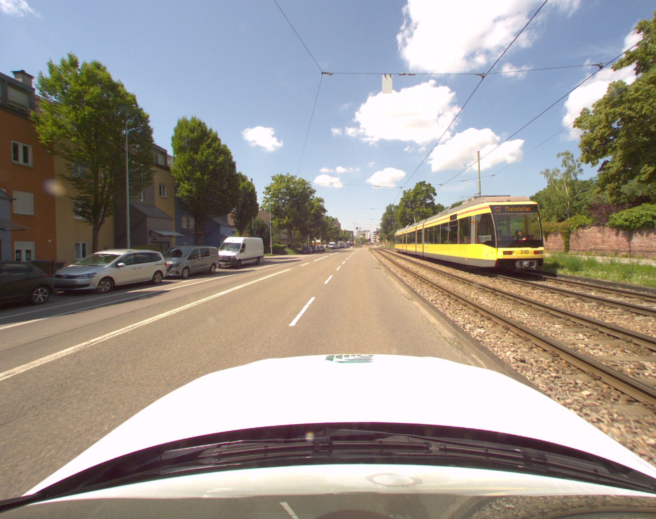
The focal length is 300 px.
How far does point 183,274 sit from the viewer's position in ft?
58.7

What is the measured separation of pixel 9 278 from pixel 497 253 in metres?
16.2

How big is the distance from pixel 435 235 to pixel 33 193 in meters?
24.2

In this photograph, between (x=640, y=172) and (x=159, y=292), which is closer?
(x=159, y=292)

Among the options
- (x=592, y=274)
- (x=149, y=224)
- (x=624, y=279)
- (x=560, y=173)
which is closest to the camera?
(x=624, y=279)

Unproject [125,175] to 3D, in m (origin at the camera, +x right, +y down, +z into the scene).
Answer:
(-12.09, -5.02, 18.32)

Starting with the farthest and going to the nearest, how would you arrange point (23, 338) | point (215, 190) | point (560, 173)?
point (560, 173), point (215, 190), point (23, 338)

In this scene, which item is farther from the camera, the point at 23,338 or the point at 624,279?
the point at 624,279

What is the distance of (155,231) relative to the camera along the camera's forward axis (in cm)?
2330

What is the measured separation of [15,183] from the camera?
16.9 meters

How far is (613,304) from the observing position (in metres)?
6.30

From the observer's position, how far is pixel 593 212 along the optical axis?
62.2 ft

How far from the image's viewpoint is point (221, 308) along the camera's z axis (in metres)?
7.42

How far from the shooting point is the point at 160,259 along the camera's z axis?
52.0ft

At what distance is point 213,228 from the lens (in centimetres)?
3397

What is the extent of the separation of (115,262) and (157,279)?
2.69 m

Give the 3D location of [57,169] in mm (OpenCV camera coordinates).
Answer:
(-16559, -5482, 18989)

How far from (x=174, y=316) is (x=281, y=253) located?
153 feet

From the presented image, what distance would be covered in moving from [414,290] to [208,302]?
5.78 m

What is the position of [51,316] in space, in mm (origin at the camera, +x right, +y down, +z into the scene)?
(-6932, 1377, 8013)

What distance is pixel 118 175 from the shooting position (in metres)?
19.4

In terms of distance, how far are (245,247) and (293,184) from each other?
98.3ft

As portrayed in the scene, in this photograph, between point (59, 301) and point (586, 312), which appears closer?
point (586, 312)
